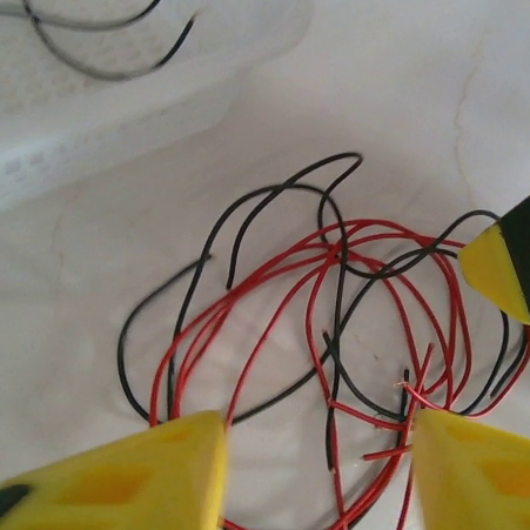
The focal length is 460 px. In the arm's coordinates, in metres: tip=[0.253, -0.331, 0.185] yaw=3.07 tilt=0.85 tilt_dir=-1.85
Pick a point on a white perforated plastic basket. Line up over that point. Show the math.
White perforated plastic basket: at (24, 127)
Where the gripper would land: (247, 443)
Offset right in the image ≈ -0.095 m
Offset up in the image ≈ 0.107 m
Image right, in the arm's axes = (cos(yaw), sin(yaw)) = (cos(3.07), sin(3.07)) = (-0.997, 0.072)
Image up, in the arm's axes = (-sin(yaw), cos(yaw)) = (-0.072, -0.997)
Move = offset right × image right + offset up × image up = -0.095 × (-0.997, 0.072) + 0.107 × (-0.072, -0.997) = (0.087, -0.114) m
New position = tip + move = (0.253, -0.331) + (0.087, -0.114) = (0.340, -0.445) m
Distance to move = √(0.087² + (-0.114)²) = 0.143 m
Already lined up (within 0.02 m)? 0.143 ≥ 0.02, so no
